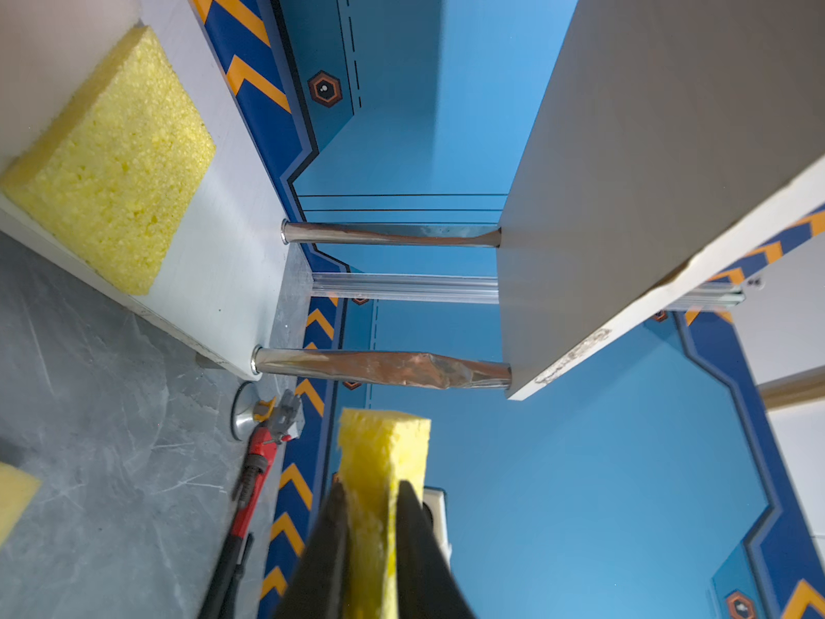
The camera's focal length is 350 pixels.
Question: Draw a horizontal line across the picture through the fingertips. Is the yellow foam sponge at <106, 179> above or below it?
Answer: In the picture, the yellow foam sponge at <106, 179> is above the fingertips.

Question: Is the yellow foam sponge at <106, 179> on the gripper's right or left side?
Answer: Left for the yellow foam sponge at <106, 179>.

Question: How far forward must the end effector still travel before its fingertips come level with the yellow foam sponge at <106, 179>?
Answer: Roughly 12.1 centimetres.

